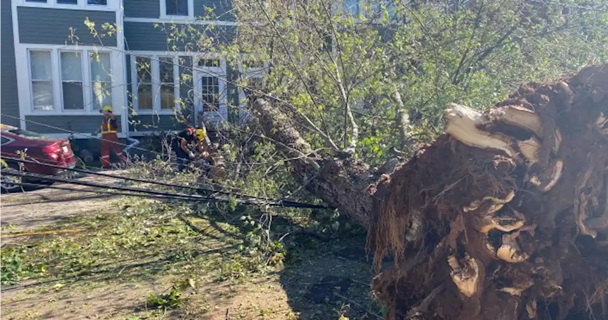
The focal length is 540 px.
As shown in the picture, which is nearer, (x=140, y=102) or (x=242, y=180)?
(x=242, y=180)

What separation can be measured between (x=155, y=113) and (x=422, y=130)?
38.7 feet

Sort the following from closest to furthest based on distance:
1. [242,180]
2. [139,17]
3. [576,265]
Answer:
[576,265], [242,180], [139,17]

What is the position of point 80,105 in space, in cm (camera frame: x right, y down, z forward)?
(-669, -163, 1623)

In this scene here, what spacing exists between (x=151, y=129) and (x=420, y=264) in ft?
48.3

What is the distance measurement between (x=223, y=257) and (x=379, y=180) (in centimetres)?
291

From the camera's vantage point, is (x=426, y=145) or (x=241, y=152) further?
(x=241, y=152)

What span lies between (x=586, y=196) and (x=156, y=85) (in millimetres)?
14968

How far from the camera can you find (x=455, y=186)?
3.05m

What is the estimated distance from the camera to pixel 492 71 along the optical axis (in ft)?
22.6

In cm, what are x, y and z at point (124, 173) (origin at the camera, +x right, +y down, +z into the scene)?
(-340, 25, 1027)

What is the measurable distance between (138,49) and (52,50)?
7.86ft

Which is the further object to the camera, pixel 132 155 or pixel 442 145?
pixel 132 155

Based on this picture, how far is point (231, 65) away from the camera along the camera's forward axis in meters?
8.01

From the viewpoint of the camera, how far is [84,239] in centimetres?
711

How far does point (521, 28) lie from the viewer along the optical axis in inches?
263

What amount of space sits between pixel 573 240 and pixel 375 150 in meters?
3.21

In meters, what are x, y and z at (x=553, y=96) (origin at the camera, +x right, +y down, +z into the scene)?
(1.29, -0.33, 2.81)

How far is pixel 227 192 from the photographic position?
21.7ft

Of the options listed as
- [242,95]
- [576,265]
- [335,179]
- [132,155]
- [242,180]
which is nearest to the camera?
[576,265]

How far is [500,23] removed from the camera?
6.61 m

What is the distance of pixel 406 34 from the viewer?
22.4 feet

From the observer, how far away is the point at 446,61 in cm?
664
